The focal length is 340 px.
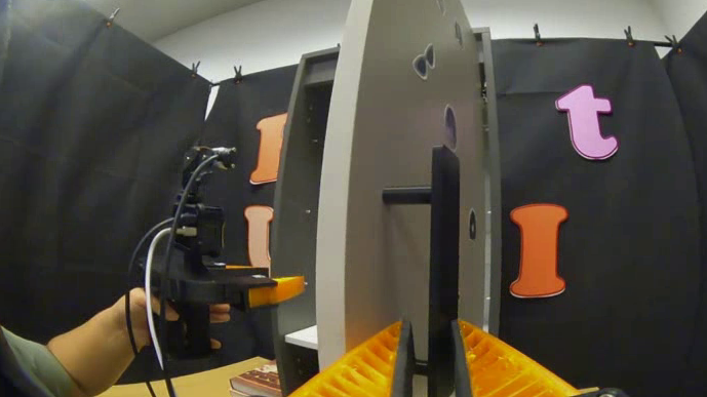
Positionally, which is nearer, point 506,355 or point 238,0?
point 506,355

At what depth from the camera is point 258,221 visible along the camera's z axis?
887 mm

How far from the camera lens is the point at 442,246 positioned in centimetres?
13.9

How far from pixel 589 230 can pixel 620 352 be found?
36.4cm

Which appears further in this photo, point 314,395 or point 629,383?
point 629,383

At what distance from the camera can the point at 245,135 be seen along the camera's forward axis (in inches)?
37.96

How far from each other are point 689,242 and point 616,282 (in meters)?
0.232

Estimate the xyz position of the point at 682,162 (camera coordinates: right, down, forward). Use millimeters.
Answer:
(799, -83, 503)

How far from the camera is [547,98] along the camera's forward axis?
2.251ft

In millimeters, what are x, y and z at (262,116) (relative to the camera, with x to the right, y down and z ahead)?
(-287, -273, 954)

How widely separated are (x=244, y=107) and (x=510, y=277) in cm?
94.1

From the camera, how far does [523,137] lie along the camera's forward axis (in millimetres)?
697

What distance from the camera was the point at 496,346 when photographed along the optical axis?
106 millimetres

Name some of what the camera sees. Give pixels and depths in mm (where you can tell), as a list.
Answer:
- pale door [383,155]: 159 mm
- cabinet [301,206]

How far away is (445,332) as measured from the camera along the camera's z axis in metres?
0.132

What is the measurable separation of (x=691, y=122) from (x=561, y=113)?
1.279ft

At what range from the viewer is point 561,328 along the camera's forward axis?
585 mm

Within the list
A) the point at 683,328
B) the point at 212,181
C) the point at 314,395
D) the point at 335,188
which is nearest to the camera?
the point at 314,395
